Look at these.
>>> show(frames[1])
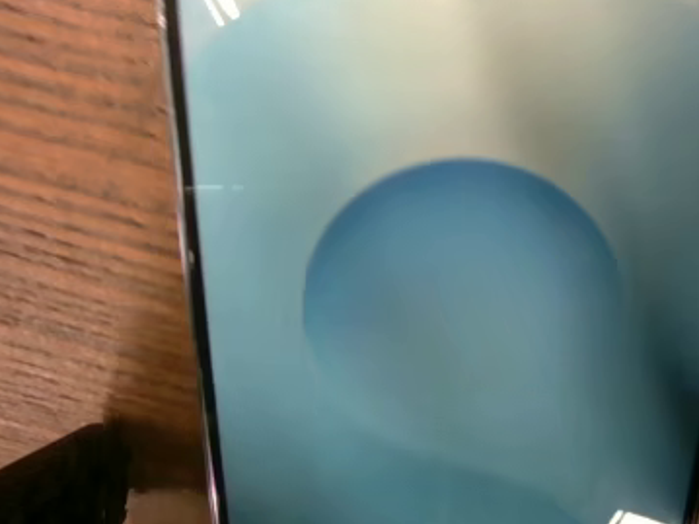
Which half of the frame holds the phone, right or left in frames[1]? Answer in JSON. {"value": "right"}
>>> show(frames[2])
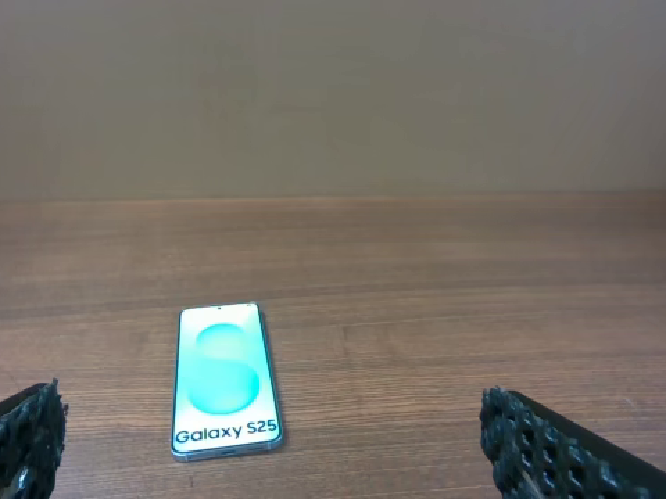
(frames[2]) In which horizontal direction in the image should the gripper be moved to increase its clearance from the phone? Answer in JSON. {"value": "right"}
